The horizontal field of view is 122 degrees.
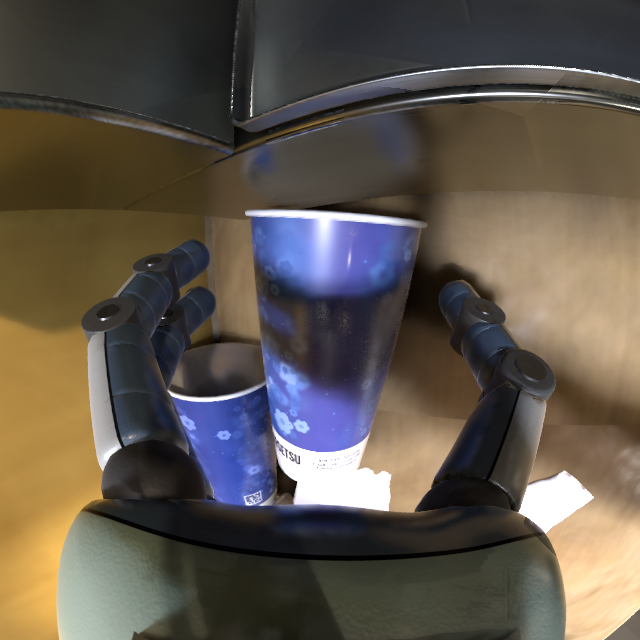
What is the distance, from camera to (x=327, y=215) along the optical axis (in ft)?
0.335

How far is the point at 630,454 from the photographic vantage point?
0.113 meters

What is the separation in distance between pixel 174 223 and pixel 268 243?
0.472ft

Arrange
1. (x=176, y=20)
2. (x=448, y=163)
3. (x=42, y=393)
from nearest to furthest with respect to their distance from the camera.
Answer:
(x=176, y=20)
(x=448, y=163)
(x=42, y=393)

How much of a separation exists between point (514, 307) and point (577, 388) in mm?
69

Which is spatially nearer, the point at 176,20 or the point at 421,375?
the point at 176,20

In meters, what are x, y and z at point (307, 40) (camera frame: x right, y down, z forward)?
(-0.004, -0.084, 0.063)

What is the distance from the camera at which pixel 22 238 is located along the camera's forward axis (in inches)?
4.34

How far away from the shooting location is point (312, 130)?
0.073m

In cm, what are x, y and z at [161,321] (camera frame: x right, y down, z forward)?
(-6.1, 0.1, 10.5)

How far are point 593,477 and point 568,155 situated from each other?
208 mm

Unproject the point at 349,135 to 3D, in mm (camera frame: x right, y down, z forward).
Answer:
(9, -54, 77)

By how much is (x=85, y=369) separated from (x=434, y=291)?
0.228m

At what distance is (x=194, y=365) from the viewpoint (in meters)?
0.234

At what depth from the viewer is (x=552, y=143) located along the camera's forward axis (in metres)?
0.063

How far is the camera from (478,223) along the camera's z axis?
150 millimetres

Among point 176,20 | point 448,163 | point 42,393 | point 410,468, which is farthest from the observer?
point 410,468

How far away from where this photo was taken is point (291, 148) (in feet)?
0.279

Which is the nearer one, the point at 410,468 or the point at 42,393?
the point at 42,393

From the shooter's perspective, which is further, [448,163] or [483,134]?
[448,163]

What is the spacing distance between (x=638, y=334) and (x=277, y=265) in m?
0.212

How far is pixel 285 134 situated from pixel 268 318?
0.081m

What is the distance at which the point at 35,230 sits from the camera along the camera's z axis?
0.117 meters
